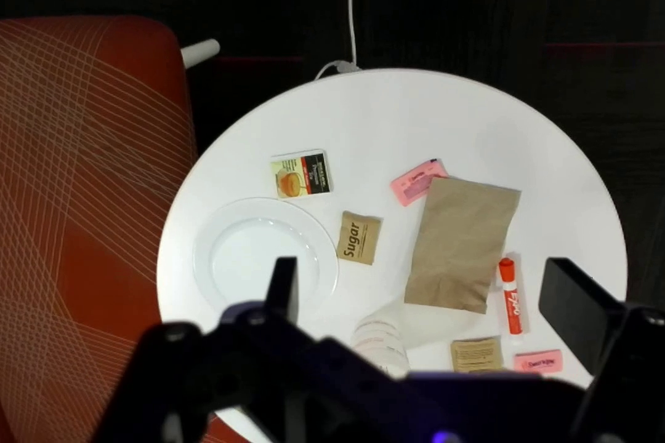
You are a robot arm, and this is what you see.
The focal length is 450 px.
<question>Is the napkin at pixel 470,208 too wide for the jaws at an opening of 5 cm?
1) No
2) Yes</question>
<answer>2</answer>
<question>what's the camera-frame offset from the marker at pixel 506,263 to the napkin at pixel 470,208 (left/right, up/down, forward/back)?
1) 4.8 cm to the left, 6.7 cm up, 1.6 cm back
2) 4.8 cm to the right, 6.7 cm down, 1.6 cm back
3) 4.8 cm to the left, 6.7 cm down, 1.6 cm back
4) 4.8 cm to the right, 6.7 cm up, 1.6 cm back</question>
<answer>1</answer>
